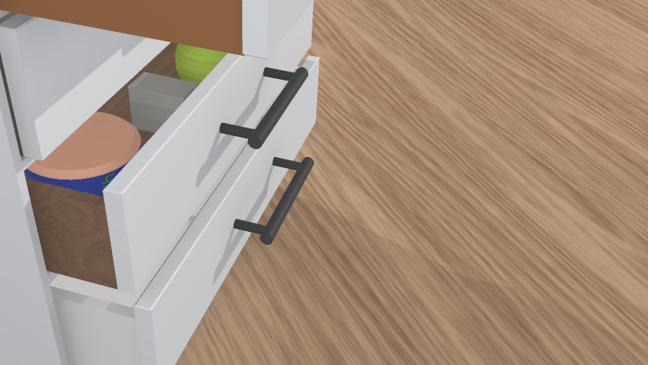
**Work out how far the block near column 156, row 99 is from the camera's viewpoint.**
0.577 metres

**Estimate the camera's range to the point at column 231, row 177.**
0.574 metres

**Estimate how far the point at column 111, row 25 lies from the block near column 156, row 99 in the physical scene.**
0.233 metres

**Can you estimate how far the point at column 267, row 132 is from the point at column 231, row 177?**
0.061 metres

